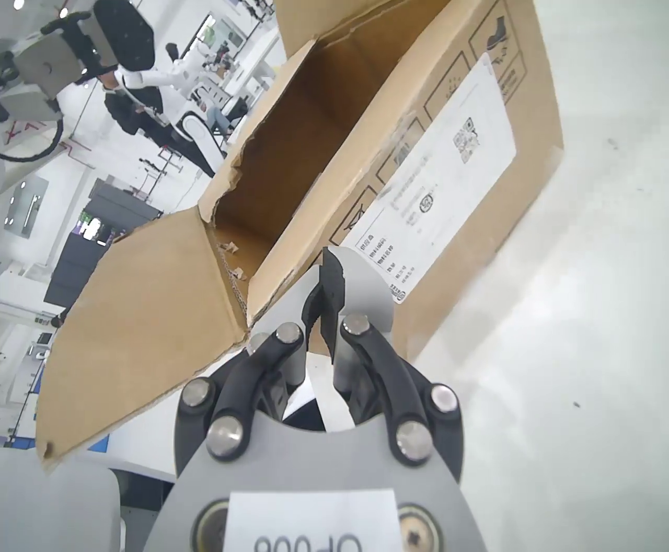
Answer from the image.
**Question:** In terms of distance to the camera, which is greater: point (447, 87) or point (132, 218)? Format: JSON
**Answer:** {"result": "point (132, 218)"}

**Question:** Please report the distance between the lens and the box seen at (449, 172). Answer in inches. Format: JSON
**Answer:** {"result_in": 5.7}

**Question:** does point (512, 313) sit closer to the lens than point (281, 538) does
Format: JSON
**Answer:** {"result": false}

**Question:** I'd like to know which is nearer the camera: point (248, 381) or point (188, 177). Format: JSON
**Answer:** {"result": "point (248, 381)"}

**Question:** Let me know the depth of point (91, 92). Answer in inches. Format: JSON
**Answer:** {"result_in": 157.0}

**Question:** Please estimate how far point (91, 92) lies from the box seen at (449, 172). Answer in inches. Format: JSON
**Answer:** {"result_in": 249.2}

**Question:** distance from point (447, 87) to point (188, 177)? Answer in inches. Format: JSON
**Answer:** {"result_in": 210.1}

